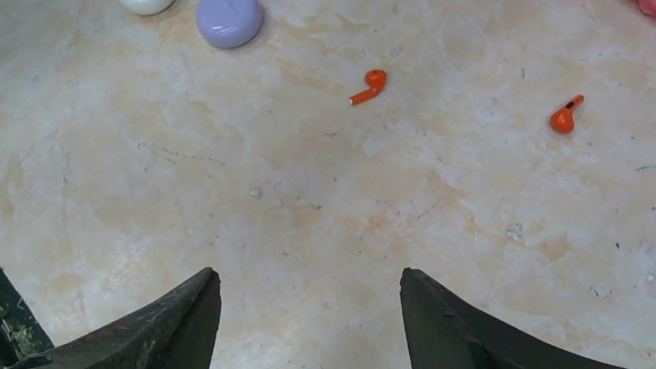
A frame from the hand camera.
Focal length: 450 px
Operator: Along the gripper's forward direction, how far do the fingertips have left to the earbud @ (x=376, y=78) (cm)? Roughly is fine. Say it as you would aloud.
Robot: Twenty centimetres.
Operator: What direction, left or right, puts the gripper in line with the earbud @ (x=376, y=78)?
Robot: Right.
